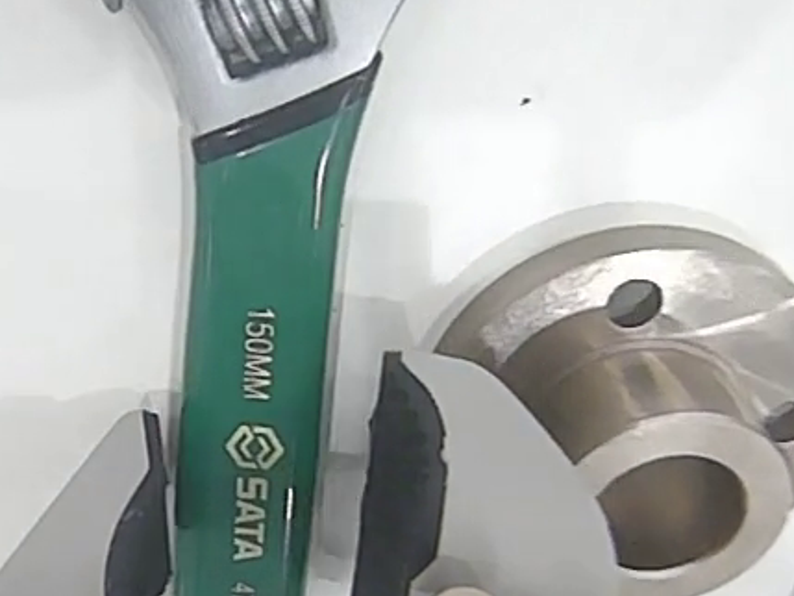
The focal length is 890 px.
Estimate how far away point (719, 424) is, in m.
0.099
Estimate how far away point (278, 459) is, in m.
0.121
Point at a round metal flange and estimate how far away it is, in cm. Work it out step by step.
Position in the image: (669, 354)
Edges: (563, 242), (778, 532)
Size in the image = √((778 - 563)² + (532 - 242)²) = 361 px
Real size ≈ 4.4 cm
Distance = focal length · real size / size in the image = 890 · 4.4 / 361 = 10.8 cm
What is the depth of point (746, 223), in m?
0.107
